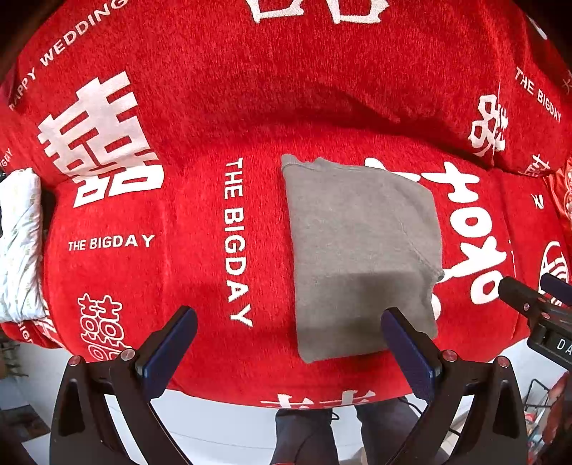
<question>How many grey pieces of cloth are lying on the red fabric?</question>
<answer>Just one.</answer>
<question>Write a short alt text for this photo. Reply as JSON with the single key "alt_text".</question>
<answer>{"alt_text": "A grey piece of cloth lying on red fabric with white printed text, seen between two black gripper arms"}</answer>
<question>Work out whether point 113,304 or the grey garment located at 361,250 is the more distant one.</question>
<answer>point 113,304</answer>
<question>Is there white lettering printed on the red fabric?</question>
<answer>Yes, the red fabric has white lettering printed on it.</answer>
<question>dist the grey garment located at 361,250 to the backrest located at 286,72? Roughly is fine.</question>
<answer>27 cm</answer>
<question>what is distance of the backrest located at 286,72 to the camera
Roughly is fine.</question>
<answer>Maybe 24 cm.</answer>
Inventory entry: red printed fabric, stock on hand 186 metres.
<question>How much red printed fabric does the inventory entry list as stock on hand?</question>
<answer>The entry lists 186 metres of red printed fabric on hand.</answer>
